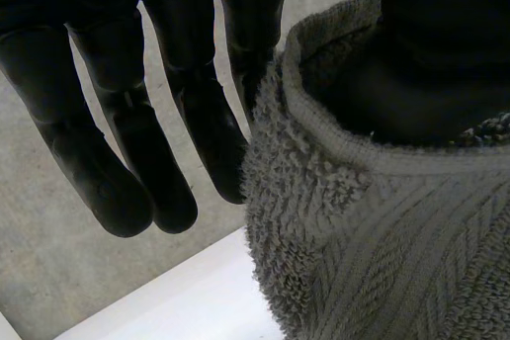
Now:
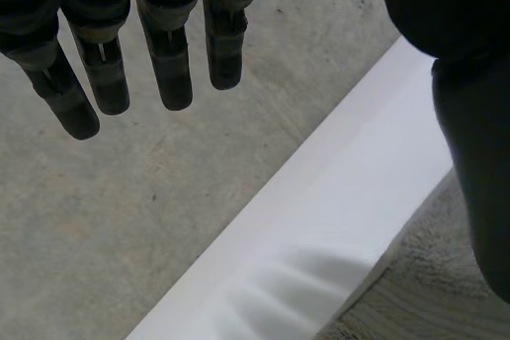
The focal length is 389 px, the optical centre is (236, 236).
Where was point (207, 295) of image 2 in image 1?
[208, 271]
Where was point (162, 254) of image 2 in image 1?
[184, 233]
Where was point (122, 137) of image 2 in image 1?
[181, 134]
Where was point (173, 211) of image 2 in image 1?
[203, 202]
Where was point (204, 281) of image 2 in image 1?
[209, 262]
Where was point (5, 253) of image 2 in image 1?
[67, 195]
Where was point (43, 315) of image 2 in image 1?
[80, 251]
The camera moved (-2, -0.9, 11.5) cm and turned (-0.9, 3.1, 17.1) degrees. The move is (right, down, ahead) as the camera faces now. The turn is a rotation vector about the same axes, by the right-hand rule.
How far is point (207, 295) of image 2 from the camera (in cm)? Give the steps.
In image 1: (208, 271)
Lens distortion: small
Corrected for the turn = (208, 271) rotated by (0.9, -3.1, -17.1) degrees = (198, 275)
Parallax in y = 275 − 295 = -20 px
Pixels from centre = 275 − 236 = 39 px
Depth = (focal length × move down − pixels from centre × move ahead) ÷ parallax = (389 × (-0.9) − 39 × 11.5) ÷ (-20) = (-350.1 − 448.5) ÷ (-20) = -798.6 ÷ (-20) = 39.9 cm
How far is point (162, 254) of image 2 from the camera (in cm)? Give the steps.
In image 1: (184, 233)
Lens distortion: small
Corrected for the turn = (184, 233) rotated by (0.9, -3.1, -17.1) degrees = (163, 246)
Parallax in y = 246 − 254 = -8 px, too small to triangulate
Depth by eye ≈ 52.1 cm
